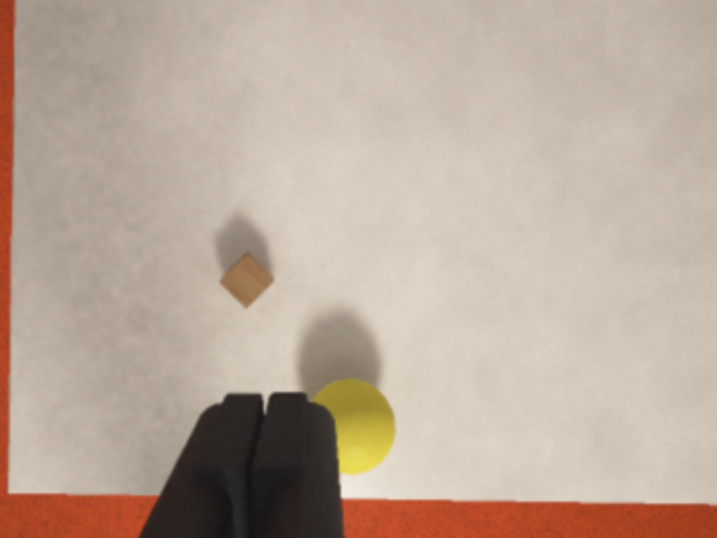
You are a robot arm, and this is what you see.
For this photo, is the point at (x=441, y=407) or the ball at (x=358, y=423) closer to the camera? The ball at (x=358, y=423).
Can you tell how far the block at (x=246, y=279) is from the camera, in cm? 36.0cm.
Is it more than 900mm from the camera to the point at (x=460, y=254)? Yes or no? No.
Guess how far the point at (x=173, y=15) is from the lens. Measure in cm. 35.0cm.
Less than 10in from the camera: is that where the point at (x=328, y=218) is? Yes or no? No.
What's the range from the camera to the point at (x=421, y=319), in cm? 41.6cm.
